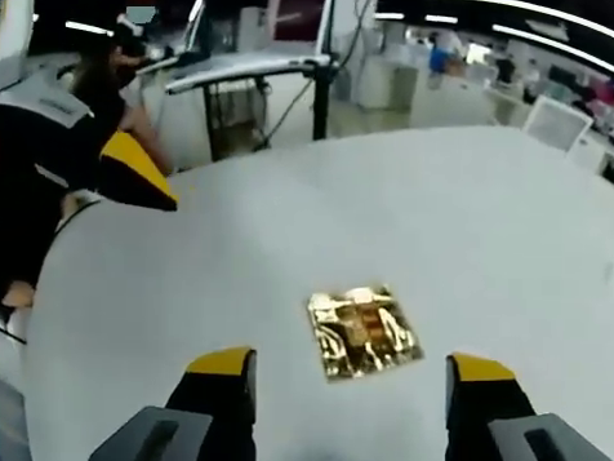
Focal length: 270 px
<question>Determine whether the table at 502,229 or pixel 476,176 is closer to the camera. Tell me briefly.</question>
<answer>The closer one is the table at 502,229.</answer>
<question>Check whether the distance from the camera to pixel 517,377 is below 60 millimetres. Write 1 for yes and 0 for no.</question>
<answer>0</answer>
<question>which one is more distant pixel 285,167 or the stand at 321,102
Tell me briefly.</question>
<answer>That would be the stand at 321,102.</answer>
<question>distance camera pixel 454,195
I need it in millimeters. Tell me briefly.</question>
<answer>I'd estimate 298 millimetres.</answer>
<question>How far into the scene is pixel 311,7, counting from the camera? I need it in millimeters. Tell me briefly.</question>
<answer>It's 349 millimetres away.</answer>
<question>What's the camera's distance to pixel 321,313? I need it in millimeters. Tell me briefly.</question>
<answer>Close to 178 millimetres.</answer>
